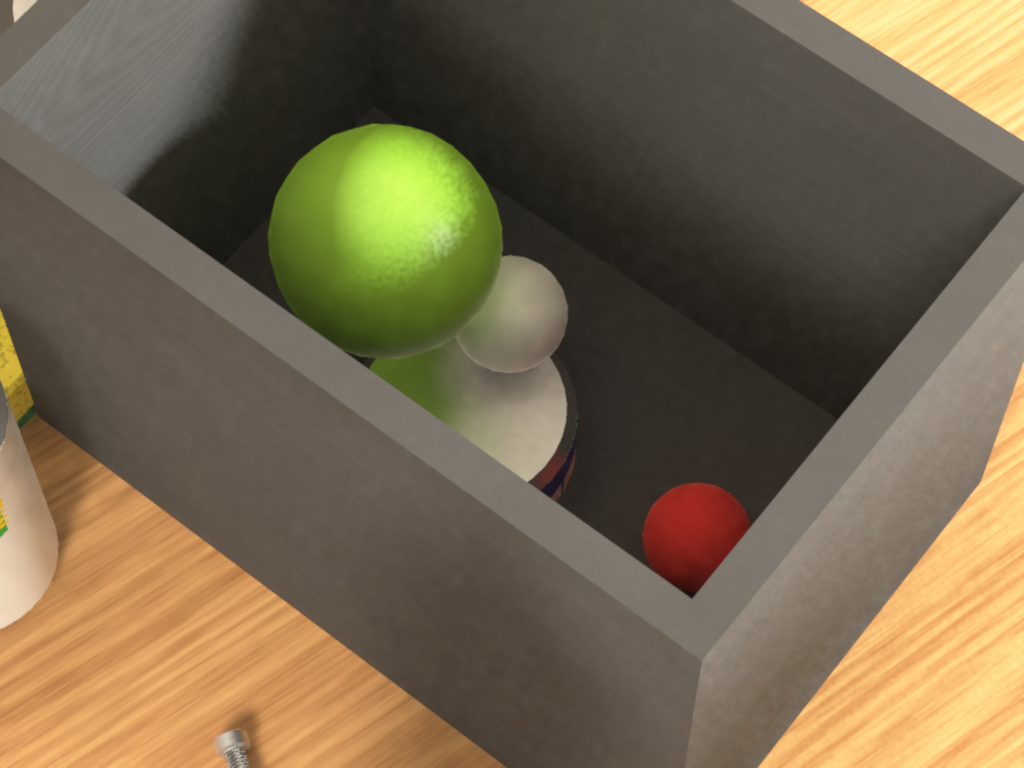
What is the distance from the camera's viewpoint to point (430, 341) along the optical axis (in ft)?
3.14

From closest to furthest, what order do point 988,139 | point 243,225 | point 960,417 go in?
point 988,139 < point 960,417 < point 243,225

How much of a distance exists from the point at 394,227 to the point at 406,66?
15.5 centimetres

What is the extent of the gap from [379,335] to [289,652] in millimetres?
137

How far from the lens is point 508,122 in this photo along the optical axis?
104.6cm

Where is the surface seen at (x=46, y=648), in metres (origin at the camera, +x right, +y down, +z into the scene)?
(-0.171, 0.097, 1.013)

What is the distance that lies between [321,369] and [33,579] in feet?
0.76

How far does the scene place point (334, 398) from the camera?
814 mm

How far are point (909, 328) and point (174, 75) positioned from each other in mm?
271

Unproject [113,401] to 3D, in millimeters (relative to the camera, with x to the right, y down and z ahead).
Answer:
(-141, 6, 972)

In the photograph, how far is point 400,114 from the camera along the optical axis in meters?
1.10

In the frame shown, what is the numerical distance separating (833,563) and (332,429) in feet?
0.54

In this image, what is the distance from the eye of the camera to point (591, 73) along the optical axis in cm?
97.4

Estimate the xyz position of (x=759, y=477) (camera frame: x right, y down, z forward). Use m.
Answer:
(0.094, 0.035, 1.040)

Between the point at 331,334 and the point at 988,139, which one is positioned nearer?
the point at 988,139

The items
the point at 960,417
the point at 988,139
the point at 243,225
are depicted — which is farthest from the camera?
the point at 243,225

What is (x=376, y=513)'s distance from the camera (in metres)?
0.87

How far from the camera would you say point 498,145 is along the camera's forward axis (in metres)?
1.07

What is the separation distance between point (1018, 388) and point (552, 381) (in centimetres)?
18.5

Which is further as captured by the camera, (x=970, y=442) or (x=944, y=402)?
(x=970, y=442)

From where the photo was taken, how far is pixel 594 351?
1.06 metres

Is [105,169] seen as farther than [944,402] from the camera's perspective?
Yes

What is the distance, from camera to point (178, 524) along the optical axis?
1.03 metres
